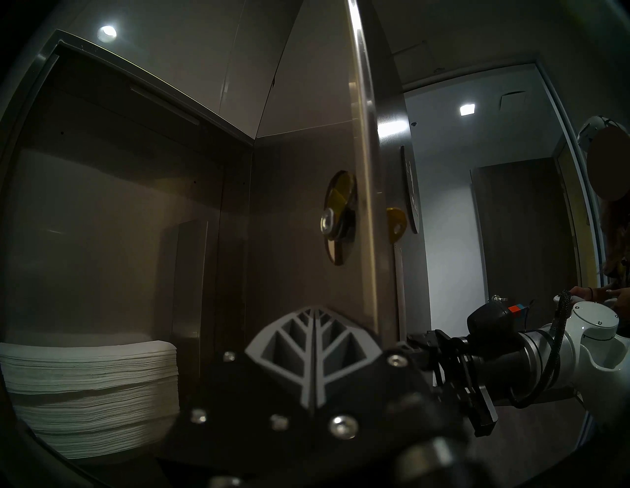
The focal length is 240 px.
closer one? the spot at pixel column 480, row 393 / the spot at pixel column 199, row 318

the spot at pixel column 480, row 393

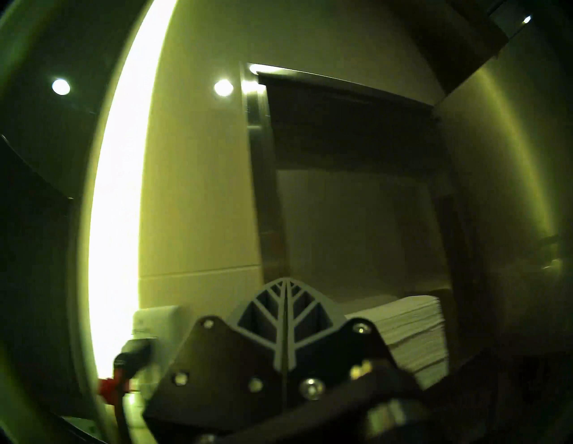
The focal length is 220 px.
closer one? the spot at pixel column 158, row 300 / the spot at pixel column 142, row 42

the spot at pixel column 158, row 300

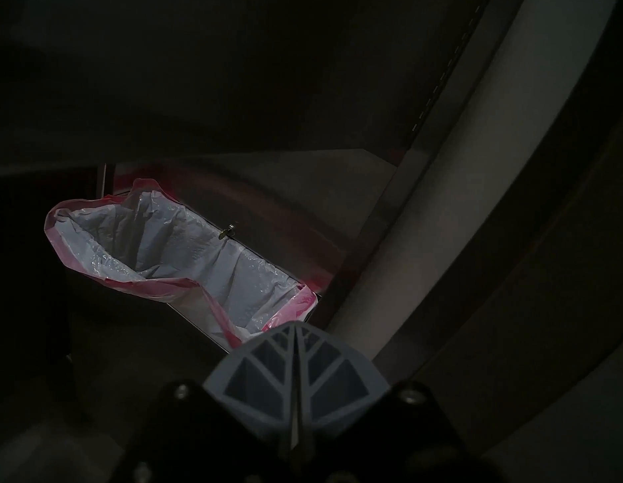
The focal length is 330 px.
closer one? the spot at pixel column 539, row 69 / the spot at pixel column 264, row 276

the spot at pixel column 539, row 69

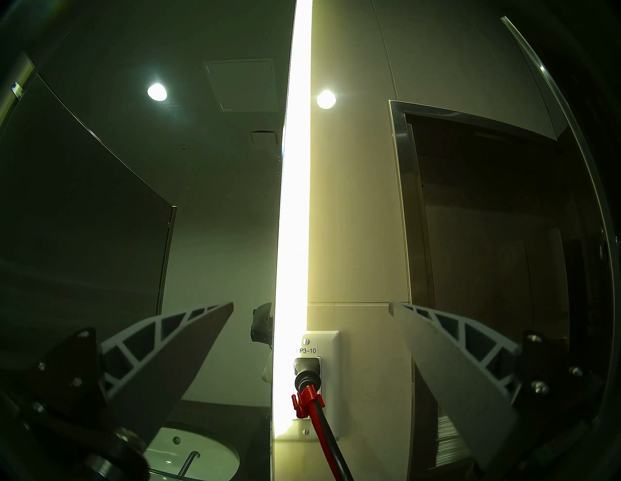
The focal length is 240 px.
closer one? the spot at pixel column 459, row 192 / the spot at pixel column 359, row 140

the spot at pixel column 359, row 140

